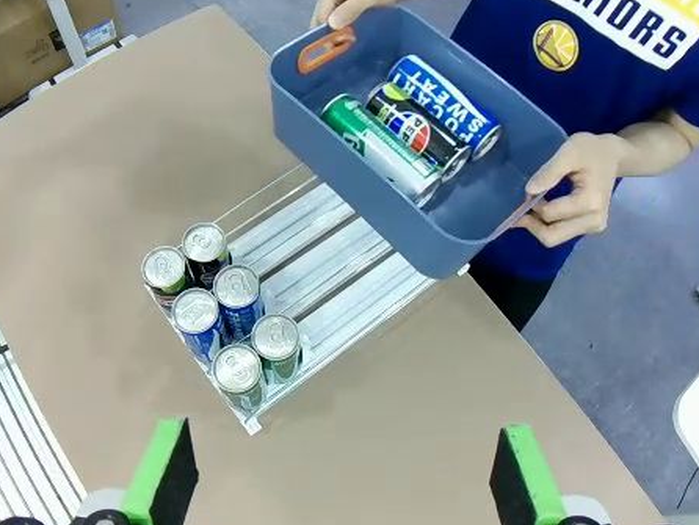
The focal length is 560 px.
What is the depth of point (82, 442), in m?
0.665
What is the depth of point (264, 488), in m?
0.662
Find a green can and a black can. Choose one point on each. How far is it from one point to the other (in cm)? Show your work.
Green can: pixel (417, 177), depth ≈ 51.0 cm
Black can: pixel (414, 124), depth ≈ 53.3 cm
Difference across the image ≈ 5.8 cm
Depth difference = 53.3 - 51.0 = 2.3 cm
Total distance = √(difference across the image² + depth difference²) = √(5.8² + 2.3²) = 6.2 cm
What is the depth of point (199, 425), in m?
0.686
